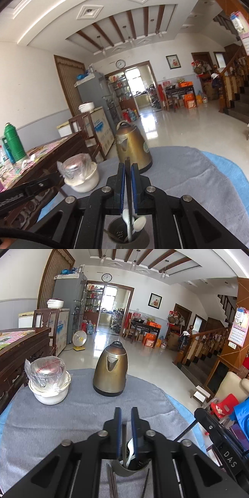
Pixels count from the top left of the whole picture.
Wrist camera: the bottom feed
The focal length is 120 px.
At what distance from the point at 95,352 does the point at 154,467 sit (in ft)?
8.270

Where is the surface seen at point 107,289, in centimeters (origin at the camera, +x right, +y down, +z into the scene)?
(-60.7, -305.5, 343.5)

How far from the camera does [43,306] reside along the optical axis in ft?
5.346

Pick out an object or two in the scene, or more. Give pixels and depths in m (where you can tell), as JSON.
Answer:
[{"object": "carved wooden table", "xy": [1, 367]}, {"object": "thin dark stick", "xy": [124, 437]}, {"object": "bagged steel container", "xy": [48, 383], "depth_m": 0.332}, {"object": "brownish utensil holder", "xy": [125, 472], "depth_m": 0.198}, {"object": "brass-coloured kettle", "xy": [110, 373], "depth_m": 0.475}, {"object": "round table", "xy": [48, 421], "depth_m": 0.321}]

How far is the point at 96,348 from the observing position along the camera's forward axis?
263.0 cm

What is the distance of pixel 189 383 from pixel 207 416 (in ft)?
8.026

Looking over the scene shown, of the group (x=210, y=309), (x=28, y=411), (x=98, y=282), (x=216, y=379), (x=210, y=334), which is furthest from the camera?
(x=210, y=309)

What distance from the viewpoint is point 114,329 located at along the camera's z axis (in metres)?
4.390

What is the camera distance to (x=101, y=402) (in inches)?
18.73

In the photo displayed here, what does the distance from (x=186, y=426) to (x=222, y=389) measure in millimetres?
1480

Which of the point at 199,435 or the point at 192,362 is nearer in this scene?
the point at 199,435

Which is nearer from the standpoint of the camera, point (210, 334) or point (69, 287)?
point (69, 287)

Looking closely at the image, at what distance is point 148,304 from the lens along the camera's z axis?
3.739 meters

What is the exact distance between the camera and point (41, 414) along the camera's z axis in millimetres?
332

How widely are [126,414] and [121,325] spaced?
420.5 centimetres

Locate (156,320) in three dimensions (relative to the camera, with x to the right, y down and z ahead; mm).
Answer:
(1234, -2055, 4107)

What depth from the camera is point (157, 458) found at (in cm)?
5.3

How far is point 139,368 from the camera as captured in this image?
7.305 feet
